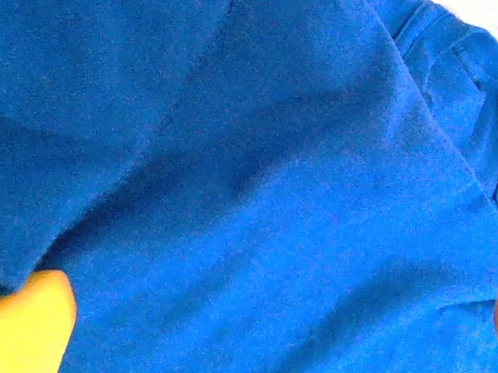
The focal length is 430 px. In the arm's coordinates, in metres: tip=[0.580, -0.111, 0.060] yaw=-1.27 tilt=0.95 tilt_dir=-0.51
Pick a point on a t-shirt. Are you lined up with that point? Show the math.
T-shirt: at (264, 148)
Going straight down, the gripper lands at: (174, 272)
Offset right in the picture: about 0.031 m
Offset up in the picture: about 0.040 m
Picture right, in the arm's axes = (cos(yaw), sin(yaw)) = (cos(-1.27), sin(-1.27)) = (0.296, -0.955)
Picture up, in the arm's axes = (-sin(yaw), cos(yaw)) = (0.955, 0.296)
Move = offset right * picture right + offset up * picture up = 0.031 * (0.296, -0.955) + 0.040 * (0.955, 0.296) = (0.047, -0.018) m
Goal = tip + move = (0.580, -0.111) + (0.047, -0.018) = (0.627, -0.129) m
Length of the move = sqrt(0.047^2 + (-0.018)^2) = 0.050 m
Lined up (within 0.02 m)? 0.050 >= 0.02, so no
